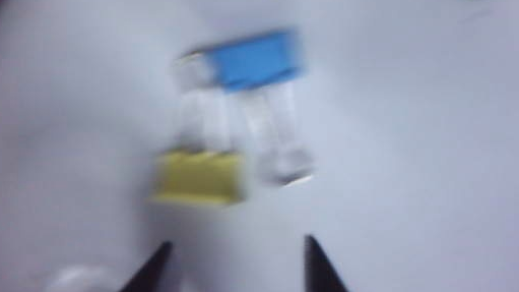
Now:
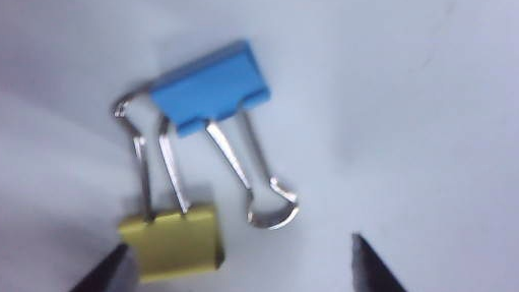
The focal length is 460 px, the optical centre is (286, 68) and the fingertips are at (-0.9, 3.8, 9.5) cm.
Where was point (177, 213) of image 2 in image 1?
[207, 154]
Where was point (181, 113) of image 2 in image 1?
[228, 75]
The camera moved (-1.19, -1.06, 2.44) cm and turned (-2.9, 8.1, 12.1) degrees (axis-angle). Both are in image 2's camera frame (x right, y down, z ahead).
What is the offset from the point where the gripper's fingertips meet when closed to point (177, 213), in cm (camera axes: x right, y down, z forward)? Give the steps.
In image 1: (207, 154)
Lens distortion: small
With the camera's turn undone = (207, 154) rotated by (2.9, -8.1, -12.1) degrees = (158, 154)
Shift in y = 154 − 213 = -59 px
Pixels from centre = 154 − 68 = 86 px
Depth = (focal length × move down − pixels from centre × move ahead) / shift = (460 × (-1.06) − 86 × 2.44) / (-59) = (-487.6 − 209.84) / (-59) = -697.44 / (-59) = 11.8 cm
Right of the camera = (x − centre x) × depth / focal length = (177 − 286) × 11.8 / 460 = -2.8 cm
Down from the camera = (y − centre y) × depth / focal length = (213 − 68) × 11.8 / 460 = 3.7 cm
Offset = (right, down, depth) − fingertips = (-2.8, 3.7, 11.8) − (-0.9, 3.8, 9.5) = (-1.9, -0.1, 2.3) cm
Between the fingers? no
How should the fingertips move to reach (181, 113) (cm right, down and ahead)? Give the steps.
In image 1: (228, 75)
Lens distortion: small
With the camera's turn undone = (228, 75) rotated by (2.9, -8.1, -12.1) degrees = (161, 71)
Shift in y = 71 − 113 = -42 px
Pixels from centre = 71 − 68 = 3 px
Depth = (focal length × move down − pixels from centre × move ahead) / shift = (460 × (-1.06) − 3 × 2.44) / (-42) = (-487.6 − 7.32) / (-42) = -494.92 / (-42) = 11.8 cm
Right of the camera = (x − centre x) × depth / focal length = (181 − 286) × 11.8 / 460 = -2.7 cm
Down from the camera = (y − centre y) × depth / focal length = (113 − 68) × 11.8 / 460 = 1.2 cm
Offset = (right, down, depth) − fingertips = (-2.7, 1.2, 11.8) − (-0.9, 3.8, 9.5) = (-1.8, -2.6, 2.3) cm
Between the fingers? no
